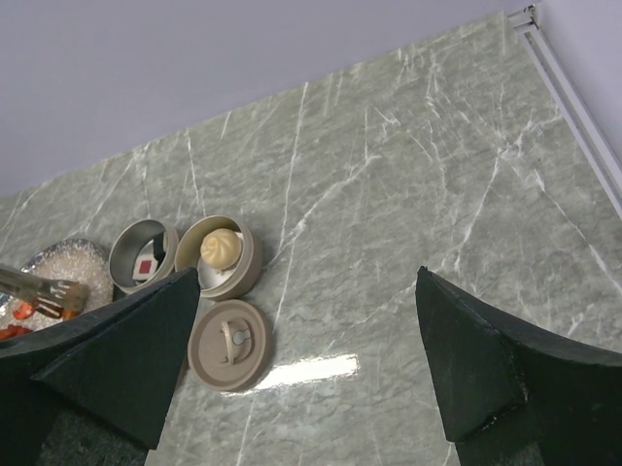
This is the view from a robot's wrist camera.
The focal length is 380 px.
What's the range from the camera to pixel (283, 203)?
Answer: It's 57.0 centimetres away.
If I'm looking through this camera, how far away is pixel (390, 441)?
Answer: It's about 40.1 centimetres away.
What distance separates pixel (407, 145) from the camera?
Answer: 53.9 centimetres or so.
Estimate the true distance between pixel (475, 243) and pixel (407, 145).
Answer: About 17.2 centimetres.
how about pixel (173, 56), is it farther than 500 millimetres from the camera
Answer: yes
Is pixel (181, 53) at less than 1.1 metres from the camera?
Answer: yes
